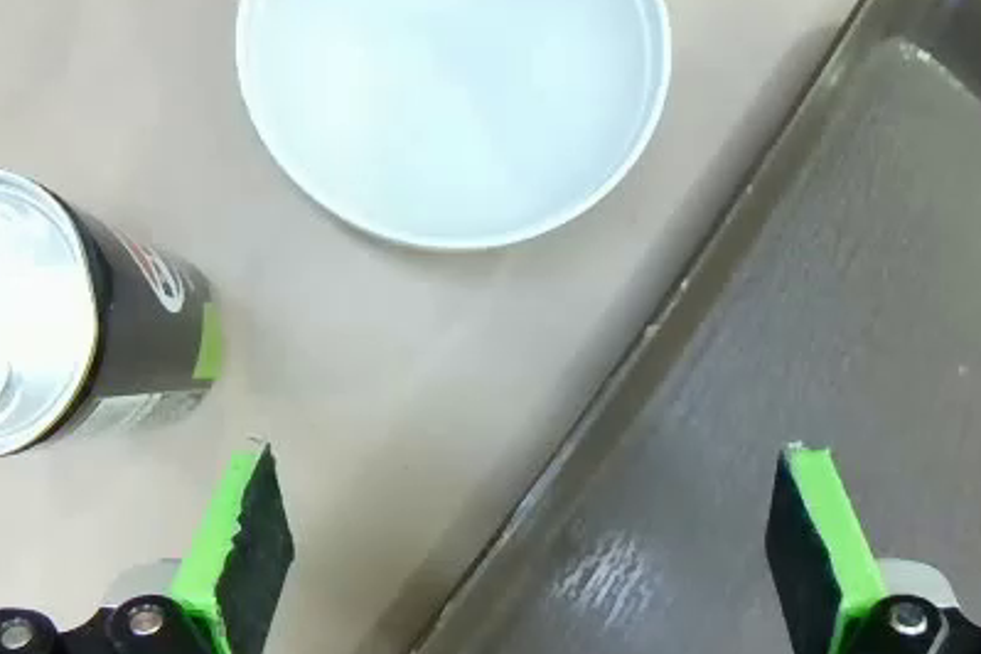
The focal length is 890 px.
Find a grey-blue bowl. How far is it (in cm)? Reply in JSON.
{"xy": [453, 45], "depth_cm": 27.6}
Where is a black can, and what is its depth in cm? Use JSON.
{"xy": [3, 315], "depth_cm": 13.7}
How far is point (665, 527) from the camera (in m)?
0.254
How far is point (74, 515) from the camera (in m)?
0.236
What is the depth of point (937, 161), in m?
0.288
